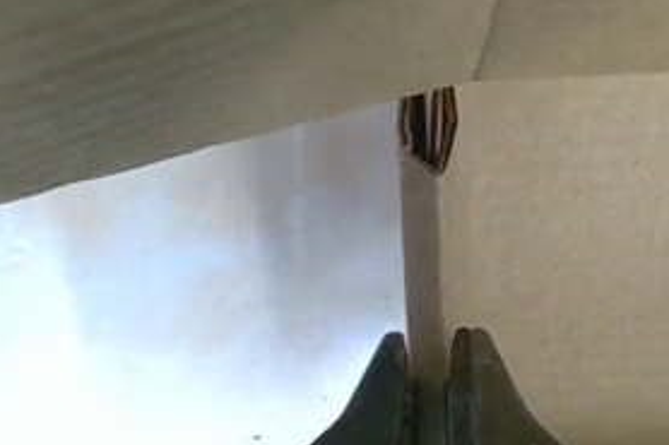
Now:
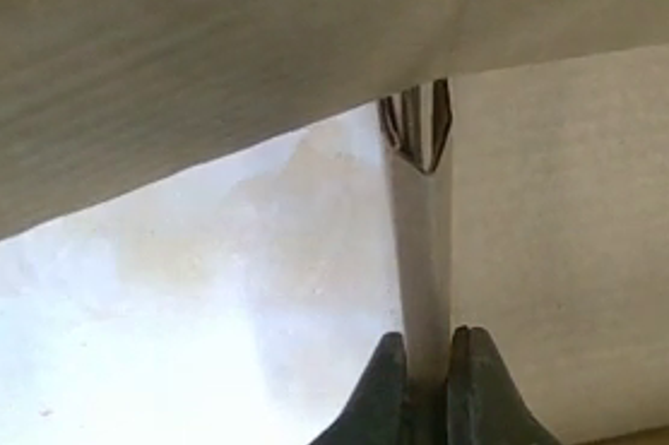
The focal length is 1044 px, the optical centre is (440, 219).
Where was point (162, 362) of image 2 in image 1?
[71, 308]
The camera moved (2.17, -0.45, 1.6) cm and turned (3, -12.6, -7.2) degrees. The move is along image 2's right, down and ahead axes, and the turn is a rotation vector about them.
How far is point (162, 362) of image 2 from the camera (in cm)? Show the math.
Same point in image 1: (71, 308)
Lens distortion: small
Corrected for the turn = (71, 308) rotated by (-3, 12.6, 7.2) degrees = (302, 327)
Parallax in x = 302 - 162 = 140 px
Pixels from centre = 302 - 440 = -138 px
Depth = (focal length × move right - pixels from centre × move ahead) / parallax = (1044 × 2.17 - (-138) × 1.6) / 140 = (2265.48 - (-220.8)) / 140 = 2486.28 / 140 = 17.8 cm
